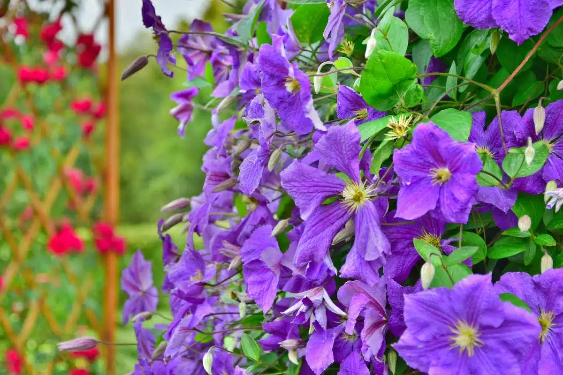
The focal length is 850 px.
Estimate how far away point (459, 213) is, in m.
0.608
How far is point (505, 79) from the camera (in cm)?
70.6
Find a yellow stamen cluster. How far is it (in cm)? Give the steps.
Position in the image: (465, 337)
Opposite edges: (455, 324), (475, 353)
Apparent size = sqrt((475 - 455)**2 + (353 - 324)**2) = 35 px
True size ~ 2.5 cm
Distance from the camera = focal length * true size / apparent size = 850 * 2.5 / 35 = 60.7 cm
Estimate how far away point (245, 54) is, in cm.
87.5
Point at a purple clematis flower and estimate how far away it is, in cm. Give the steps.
Position in the image: (340, 209)
Opposite edges: (322, 137), (353, 275)
Apparent size = sqrt((353 - 322)**2 + (275 - 137)**2) = 141 px
True size ~ 11.2 cm
Distance from the camera = focal length * true size / apparent size = 850 * 11.2 / 141 = 67.5 cm
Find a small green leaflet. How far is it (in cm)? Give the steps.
Position in the image: (386, 78)
Opposite edges: (369, 104), (400, 54)
Apparent size = sqrt((400 - 369)**2 + (104 - 54)**2) = 59 px
True size ~ 4.6 cm
Distance from the camera = focal length * true size / apparent size = 850 * 4.6 / 59 = 66.3 cm
